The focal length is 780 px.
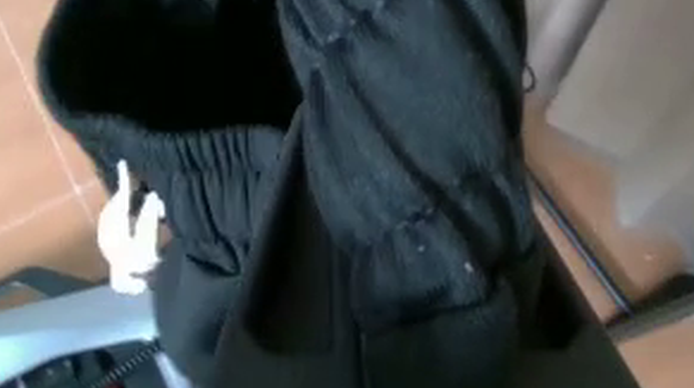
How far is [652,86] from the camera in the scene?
41.79 inches

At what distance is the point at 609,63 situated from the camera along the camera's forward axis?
1.081m

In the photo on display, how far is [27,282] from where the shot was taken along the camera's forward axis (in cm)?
104.3

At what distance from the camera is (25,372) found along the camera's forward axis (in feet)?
3.240

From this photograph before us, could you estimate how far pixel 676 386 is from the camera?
1.263 metres

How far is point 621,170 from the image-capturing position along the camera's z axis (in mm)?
1291

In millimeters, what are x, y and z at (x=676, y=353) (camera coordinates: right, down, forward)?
(533, 259, 1279)

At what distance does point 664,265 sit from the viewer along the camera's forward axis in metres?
1.292

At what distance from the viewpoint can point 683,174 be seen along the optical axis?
1.098 m

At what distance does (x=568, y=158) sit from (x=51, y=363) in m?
0.892

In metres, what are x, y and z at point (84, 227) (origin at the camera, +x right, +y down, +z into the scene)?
(-0.448, 0.057, 1.298)

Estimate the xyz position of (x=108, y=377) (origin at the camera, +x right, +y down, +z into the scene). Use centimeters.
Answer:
(-30.9, 23.7, 99.6)

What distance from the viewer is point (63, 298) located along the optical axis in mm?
1014
